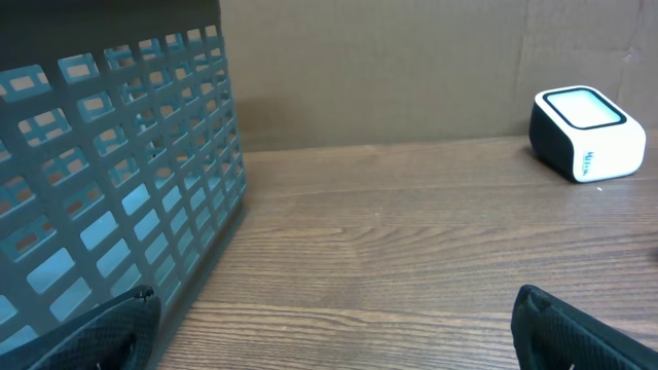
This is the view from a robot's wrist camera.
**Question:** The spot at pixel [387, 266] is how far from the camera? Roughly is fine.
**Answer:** Roughly 14 inches from the viewpoint.

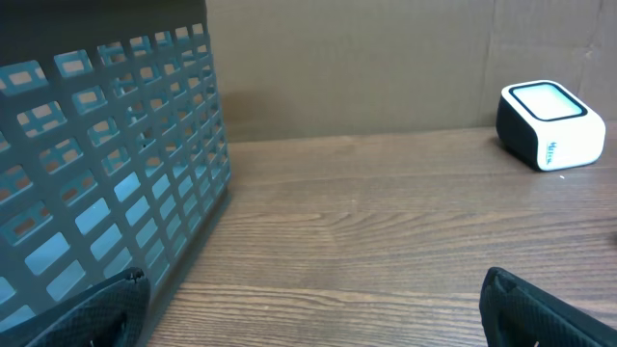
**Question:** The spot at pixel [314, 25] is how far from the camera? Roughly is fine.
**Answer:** Roughly 21 inches from the viewpoint.

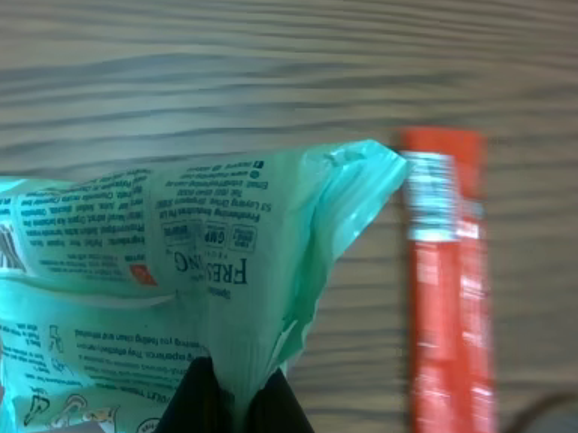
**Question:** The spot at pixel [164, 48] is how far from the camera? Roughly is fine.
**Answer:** Roughly 7 inches from the viewpoint.

